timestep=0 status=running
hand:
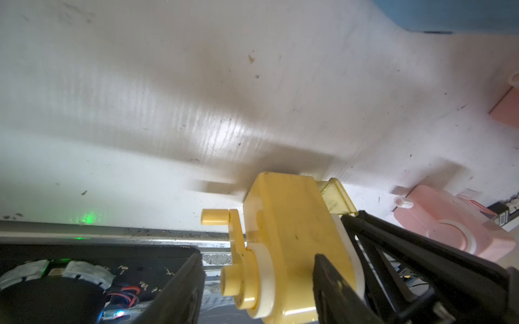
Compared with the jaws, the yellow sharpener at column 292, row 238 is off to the right.
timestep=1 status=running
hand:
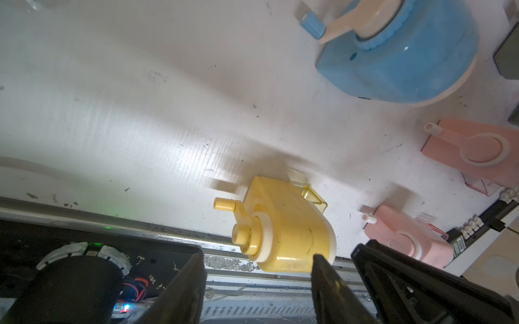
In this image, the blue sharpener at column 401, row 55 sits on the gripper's right.
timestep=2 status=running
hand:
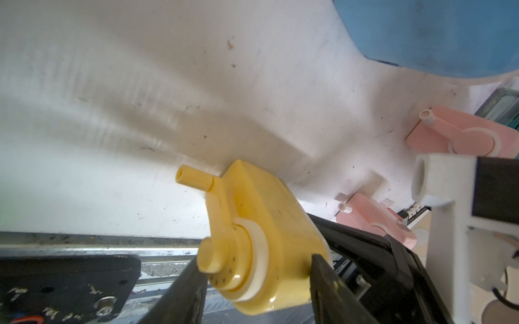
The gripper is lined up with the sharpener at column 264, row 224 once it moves 0.1 inches to the right and 0.8 inches up.
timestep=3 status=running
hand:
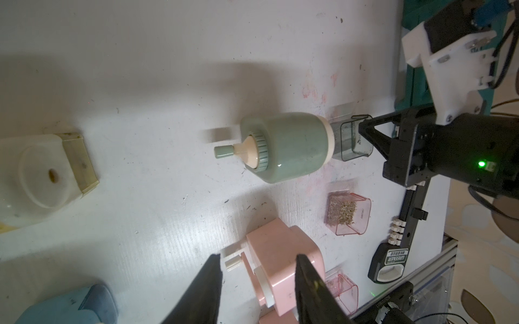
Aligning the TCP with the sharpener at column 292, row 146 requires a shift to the right.
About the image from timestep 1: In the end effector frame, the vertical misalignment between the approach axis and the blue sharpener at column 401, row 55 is 3.6 inches up.
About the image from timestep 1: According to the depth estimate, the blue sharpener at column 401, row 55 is 4.0 inches from the camera.
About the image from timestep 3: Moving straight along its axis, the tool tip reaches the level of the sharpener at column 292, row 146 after 2.8 inches.
